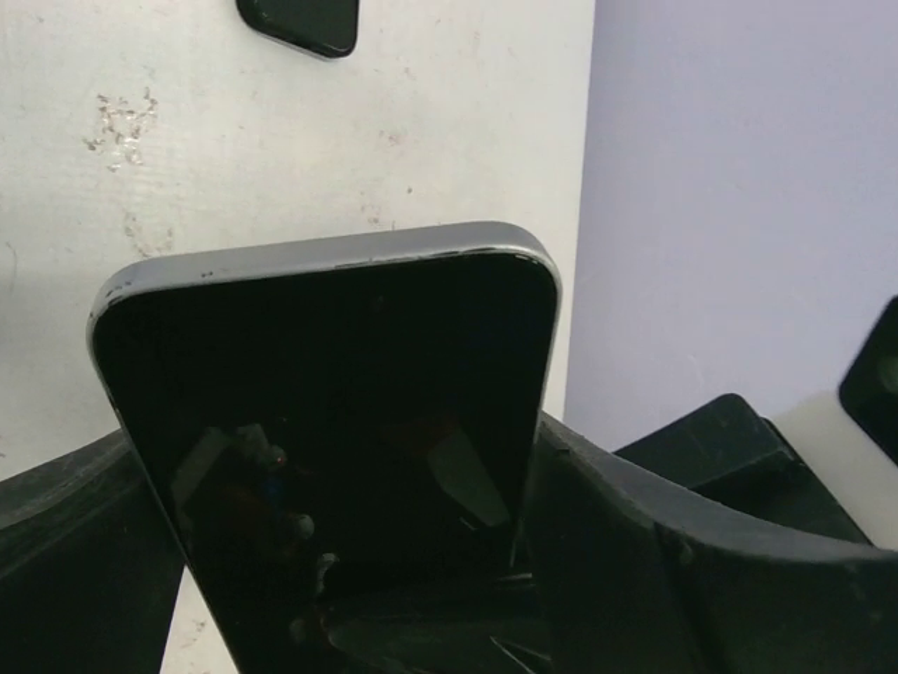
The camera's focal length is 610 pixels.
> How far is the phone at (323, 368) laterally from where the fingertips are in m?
Left: 0.003 meters
